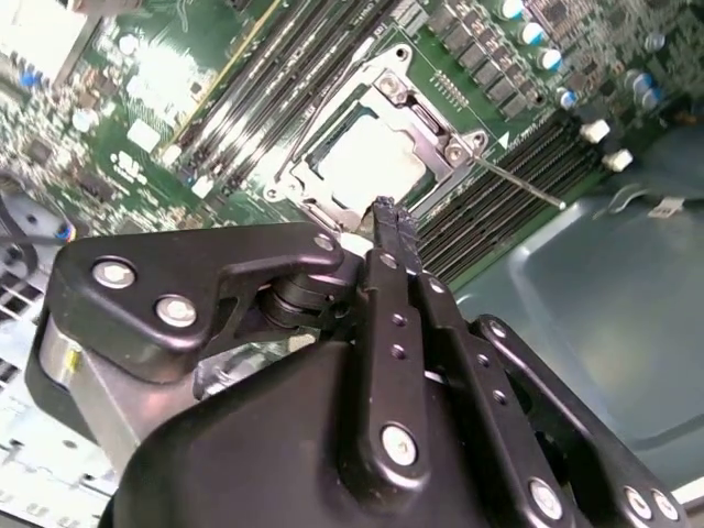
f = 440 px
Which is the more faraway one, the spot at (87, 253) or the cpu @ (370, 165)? The cpu @ (370, 165) lies farther out.
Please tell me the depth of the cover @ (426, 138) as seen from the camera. The cover @ (426, 138) sits about 21.0 cm away.
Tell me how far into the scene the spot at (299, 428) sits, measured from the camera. The spot at (299, 428) sits about 6.6 cm away.
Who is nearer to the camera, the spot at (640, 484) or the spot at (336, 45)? The spot at (640, 484) is closer to the camera.
